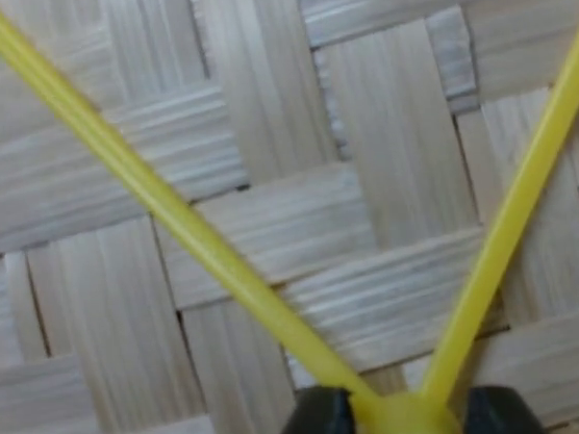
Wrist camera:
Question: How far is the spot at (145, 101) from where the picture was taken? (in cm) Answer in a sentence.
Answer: The spot at (145, 101) is at a depth of 12.8 centimeters.

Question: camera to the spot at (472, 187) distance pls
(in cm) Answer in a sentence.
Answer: The spot at (472, 187) is at a depth of 12.3 centimeters.

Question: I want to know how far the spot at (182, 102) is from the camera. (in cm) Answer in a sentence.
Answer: As far as I can tell, the spot at (182, 102) is 12.8 centimeters from the camera.

